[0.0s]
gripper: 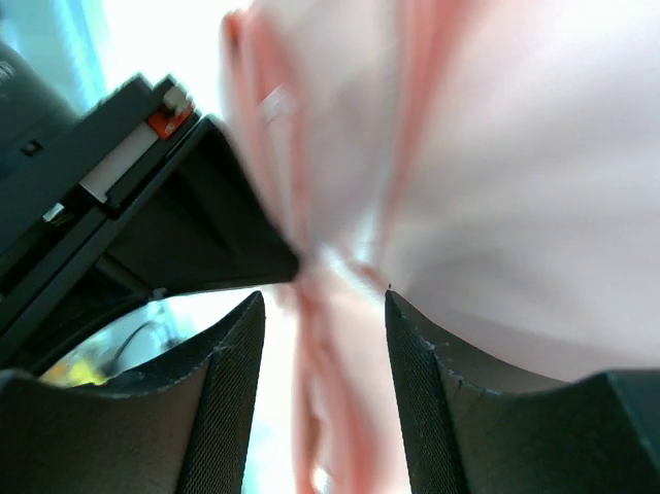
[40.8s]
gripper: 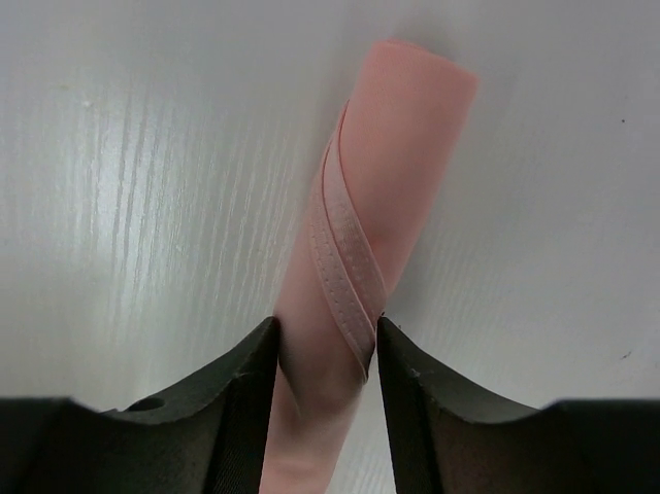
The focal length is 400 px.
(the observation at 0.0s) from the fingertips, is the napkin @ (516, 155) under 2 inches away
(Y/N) N
